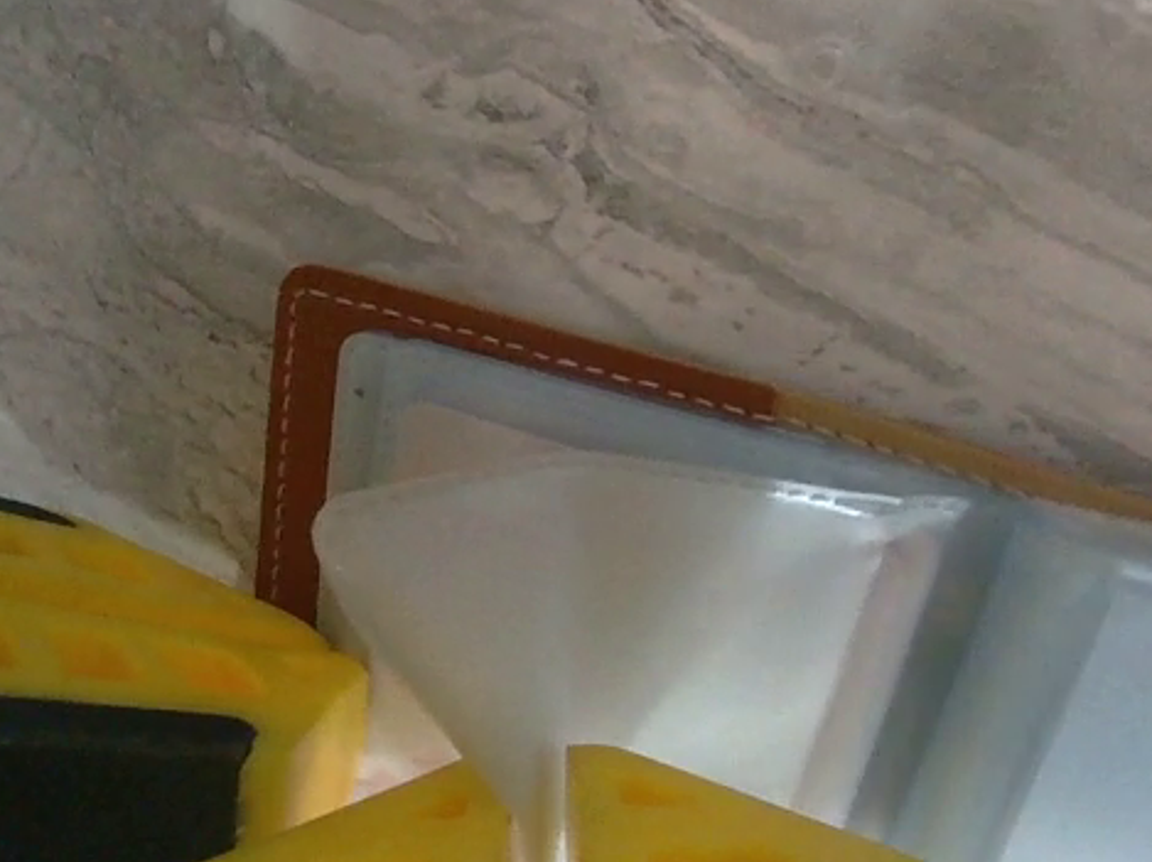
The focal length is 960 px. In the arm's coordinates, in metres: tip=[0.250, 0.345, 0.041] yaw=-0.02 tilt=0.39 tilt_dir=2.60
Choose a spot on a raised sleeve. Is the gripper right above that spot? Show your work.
Raised sleeve: pixel (605, 580)
Where the gripper would land: (586, 722)
Offset right in the picture ≈ 0.001 m
Offset up in the picture ≈ 0.016 m
Picture right, in the arm's axes = (cos(yaw), sin(yaw)) = (cos(-0.02), sin(-0.02)) = (1.000, -0.020)
Picture up, in the arm's axes = (-sin(yaw), cos(yaw)) = (0.020, 1.000)
Move = offset right × picture right + offset up × picture up = 0.001 × (1.000, -0.020) + 0.016 × (0.020, 1.000) = (0.001, 0.016) m
Goal = tip + move = (0.250, 0.345) + (0.001, 0.016) = (0.251, 0.361) m
Length of the move = √(0.001² + 0.016²) = 0.016 m
Lined up (within 0.02 m)? 0.016 < 0.02, so yes
